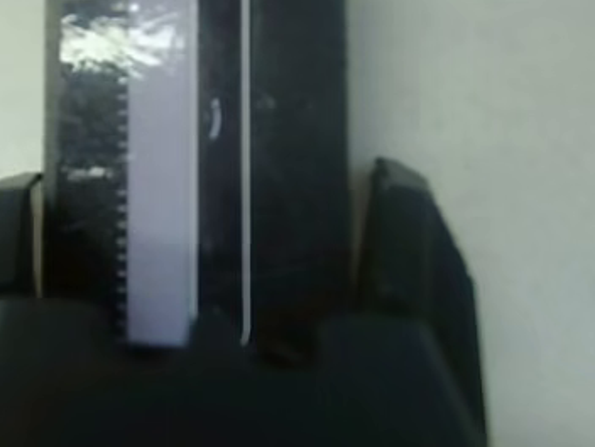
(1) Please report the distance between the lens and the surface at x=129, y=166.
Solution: ~8.5 cm
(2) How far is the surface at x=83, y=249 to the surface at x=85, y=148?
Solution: ~1.9 cm
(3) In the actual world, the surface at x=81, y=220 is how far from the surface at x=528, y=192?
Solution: ~9.4 cm
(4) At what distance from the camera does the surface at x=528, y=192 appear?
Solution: ~12.1 cm
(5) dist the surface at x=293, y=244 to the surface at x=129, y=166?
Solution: ~3.2 cm
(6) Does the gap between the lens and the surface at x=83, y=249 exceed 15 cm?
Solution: no
